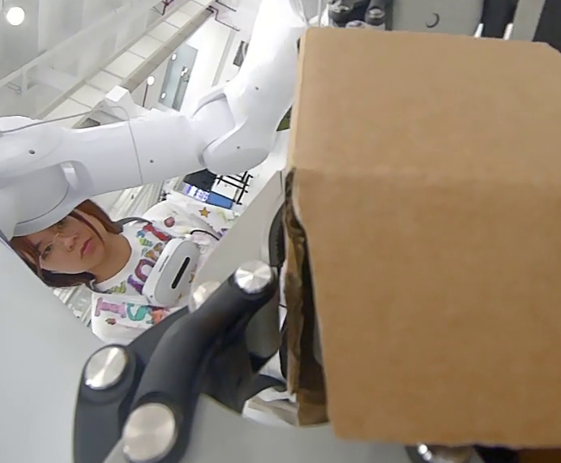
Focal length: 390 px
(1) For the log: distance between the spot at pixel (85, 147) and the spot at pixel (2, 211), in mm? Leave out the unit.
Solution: 113
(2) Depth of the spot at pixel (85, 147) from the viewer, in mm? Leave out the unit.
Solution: 489
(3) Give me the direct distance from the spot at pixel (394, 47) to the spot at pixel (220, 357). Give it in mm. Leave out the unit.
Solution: 89
